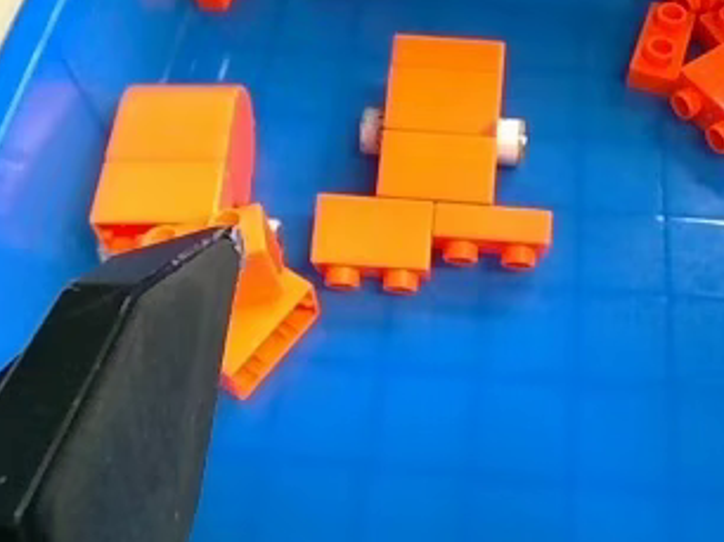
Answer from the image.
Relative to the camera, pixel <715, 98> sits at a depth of 245 mm.
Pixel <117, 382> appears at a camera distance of 73 mm.
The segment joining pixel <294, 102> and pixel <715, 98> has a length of 119 mm.
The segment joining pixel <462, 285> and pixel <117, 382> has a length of 173 mm.
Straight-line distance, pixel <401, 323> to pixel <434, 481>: 41 mm.
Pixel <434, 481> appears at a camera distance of 216 mm.
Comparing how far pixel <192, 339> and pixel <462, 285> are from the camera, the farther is pixel <462, 285>.
